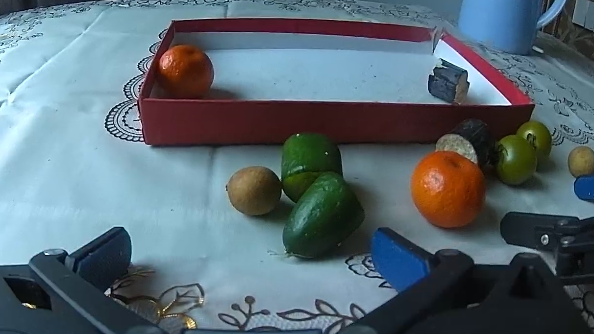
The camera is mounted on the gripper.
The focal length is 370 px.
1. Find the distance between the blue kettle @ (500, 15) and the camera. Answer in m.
0.481 meters.
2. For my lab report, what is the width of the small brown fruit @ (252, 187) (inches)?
1.1 inches.
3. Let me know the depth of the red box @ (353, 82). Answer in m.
0.328 meters.
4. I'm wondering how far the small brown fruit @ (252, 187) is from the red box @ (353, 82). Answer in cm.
19.5 centimeters.
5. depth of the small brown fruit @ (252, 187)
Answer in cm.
17.5 centimeters.
